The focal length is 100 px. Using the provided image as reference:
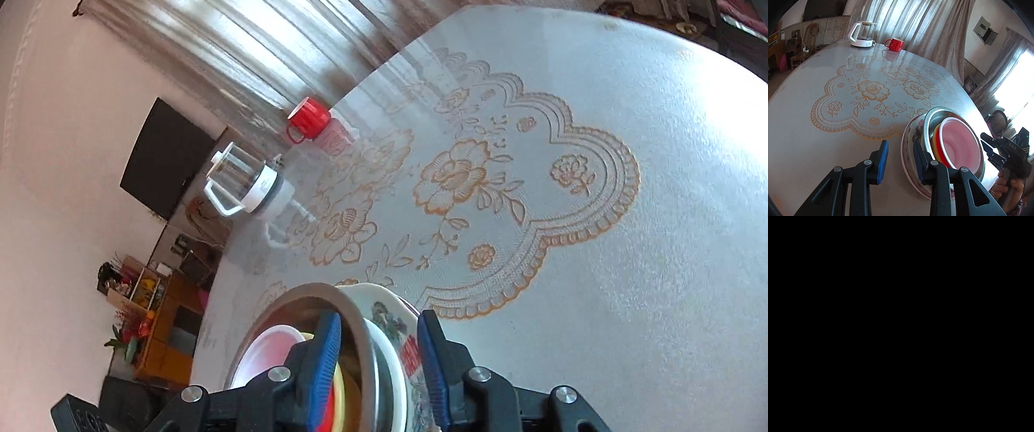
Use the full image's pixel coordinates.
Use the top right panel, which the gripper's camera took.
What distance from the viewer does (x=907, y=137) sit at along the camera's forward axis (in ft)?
0.534

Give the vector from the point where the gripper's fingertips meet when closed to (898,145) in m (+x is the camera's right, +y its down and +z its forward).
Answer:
(-0.002, 0.022, 0.061)

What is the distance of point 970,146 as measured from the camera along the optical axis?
0.186 m

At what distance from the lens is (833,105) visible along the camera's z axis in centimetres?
18.8

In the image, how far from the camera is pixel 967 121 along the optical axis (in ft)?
1.180

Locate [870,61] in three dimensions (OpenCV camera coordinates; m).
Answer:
(-0.125, -0.233, 0.375)

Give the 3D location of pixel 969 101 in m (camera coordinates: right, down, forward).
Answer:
(0.442, -0.094, 0.536)

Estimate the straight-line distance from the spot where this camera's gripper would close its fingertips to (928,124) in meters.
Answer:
0.051

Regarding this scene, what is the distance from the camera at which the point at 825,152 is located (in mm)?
128

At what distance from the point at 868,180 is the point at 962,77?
2.290m

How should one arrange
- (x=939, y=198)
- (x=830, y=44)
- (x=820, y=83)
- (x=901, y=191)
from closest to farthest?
1. (x=939, y=198)
2. (x=901, y=191)
3. (x=820, y=83)
4. (x=830, y=44)

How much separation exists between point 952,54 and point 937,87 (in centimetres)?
160.3

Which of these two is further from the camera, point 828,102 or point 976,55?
point 976,55

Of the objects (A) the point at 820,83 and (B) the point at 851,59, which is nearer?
(A) the point at 820,83

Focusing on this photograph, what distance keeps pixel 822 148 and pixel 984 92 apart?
2652 mm

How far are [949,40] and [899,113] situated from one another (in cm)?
185.6

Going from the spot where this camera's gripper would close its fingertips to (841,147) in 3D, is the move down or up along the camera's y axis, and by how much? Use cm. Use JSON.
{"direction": "down", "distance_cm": 1.9}

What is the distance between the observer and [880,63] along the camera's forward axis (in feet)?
1.282

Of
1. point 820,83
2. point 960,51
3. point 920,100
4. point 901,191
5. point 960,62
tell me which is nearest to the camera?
point 901,191

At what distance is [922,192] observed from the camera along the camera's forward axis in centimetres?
11.9

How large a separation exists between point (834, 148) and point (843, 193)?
0.114 metres

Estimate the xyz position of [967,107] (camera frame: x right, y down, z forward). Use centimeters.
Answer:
(35.6, -4.7, 45.5)

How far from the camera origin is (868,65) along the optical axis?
0.343 meters

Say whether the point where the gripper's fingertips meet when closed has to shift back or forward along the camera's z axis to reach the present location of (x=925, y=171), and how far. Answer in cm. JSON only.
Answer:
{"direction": "back", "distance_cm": 5.9}

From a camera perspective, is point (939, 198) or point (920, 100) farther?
point (920, 100)

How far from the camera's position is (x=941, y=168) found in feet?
0.224
